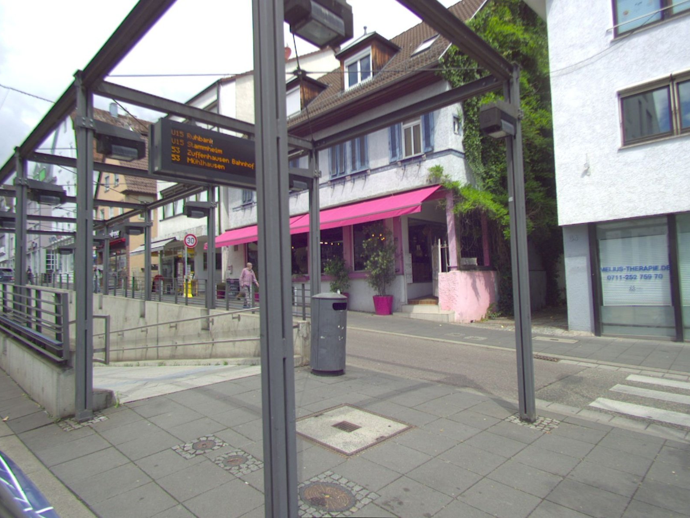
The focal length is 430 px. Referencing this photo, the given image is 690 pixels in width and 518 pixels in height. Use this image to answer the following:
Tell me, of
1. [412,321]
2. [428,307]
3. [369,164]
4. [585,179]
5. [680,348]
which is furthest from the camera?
[369,164]

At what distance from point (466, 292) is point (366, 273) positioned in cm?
346

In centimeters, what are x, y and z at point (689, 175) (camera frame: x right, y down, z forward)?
(685, -161, 845)

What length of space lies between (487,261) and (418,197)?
3526 mm

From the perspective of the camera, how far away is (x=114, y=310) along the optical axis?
11.4 m

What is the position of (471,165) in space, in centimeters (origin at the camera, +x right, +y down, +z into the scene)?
(394, -283, 1330)

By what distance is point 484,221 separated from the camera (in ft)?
44.7

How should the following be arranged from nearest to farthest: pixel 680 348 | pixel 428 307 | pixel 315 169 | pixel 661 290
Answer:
pixel 315 169
pixel 680 348
pixel 661 290
pixel 428 307

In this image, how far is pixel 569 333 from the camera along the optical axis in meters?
9.56

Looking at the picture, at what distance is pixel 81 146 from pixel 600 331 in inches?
406

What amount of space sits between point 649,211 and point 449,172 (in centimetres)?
507

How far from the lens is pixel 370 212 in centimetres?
1281

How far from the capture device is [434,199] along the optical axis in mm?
15154

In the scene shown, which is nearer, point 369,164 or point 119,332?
point 119,332

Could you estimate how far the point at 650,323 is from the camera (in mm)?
9241

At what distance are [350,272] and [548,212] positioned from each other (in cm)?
661

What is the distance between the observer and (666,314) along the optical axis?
29.5 ft

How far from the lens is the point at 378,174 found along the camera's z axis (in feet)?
47.4

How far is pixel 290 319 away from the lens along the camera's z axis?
1243 cm

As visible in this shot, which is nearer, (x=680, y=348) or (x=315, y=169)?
(x=315, y=169)

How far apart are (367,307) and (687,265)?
8.72 meters

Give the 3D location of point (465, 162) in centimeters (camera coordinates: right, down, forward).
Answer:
(368, -286, 1309)

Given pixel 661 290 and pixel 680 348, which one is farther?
pixel 661 290
